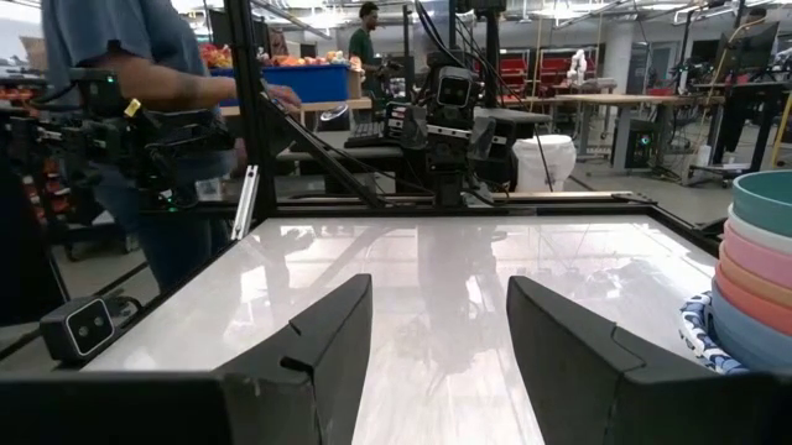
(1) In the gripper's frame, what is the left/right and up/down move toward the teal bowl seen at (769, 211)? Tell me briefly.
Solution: Move 22.0 centimeters to the right and 2.4 centimeters down.
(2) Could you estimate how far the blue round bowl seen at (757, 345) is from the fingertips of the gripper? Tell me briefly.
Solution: About 29.3 centimeters from the blue round bowl seen at (757, 345).
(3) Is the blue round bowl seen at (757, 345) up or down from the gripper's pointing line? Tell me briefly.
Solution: The gripper should go down.
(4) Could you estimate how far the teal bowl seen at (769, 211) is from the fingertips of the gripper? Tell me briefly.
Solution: About 26.2 centimeters from the teal bowl seen at (769, 211).
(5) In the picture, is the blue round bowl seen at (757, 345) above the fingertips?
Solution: No.
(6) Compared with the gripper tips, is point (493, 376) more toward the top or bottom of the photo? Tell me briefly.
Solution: Point (493, 376) is nearer the bottom of the photo than the gripper tips.
